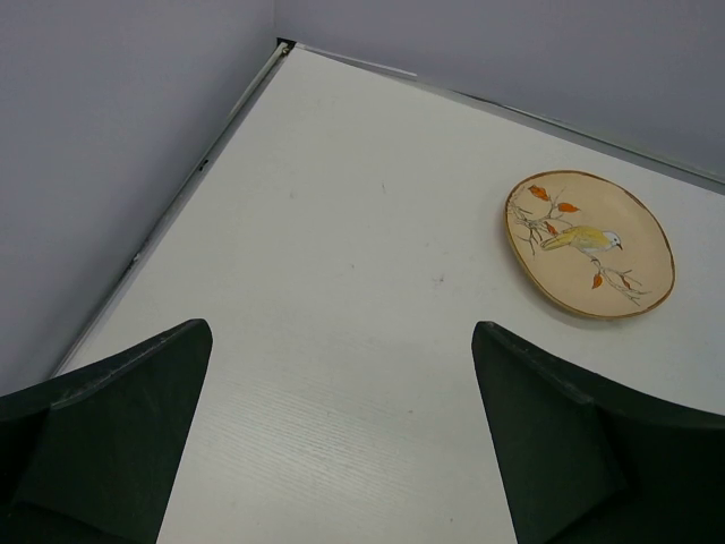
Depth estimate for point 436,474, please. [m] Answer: Around 0.374 m.
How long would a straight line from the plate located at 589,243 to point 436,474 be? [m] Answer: Looks like 0.318 m.
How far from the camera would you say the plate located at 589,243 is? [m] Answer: I'd estimate 0.508 m.
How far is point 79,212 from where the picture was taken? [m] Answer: Somewhere near 0.382 m.
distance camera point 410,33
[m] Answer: It's about 0.587 m away.
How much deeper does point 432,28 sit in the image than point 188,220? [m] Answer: Roughly 0.106 m.
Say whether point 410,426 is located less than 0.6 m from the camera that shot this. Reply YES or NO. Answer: YES.
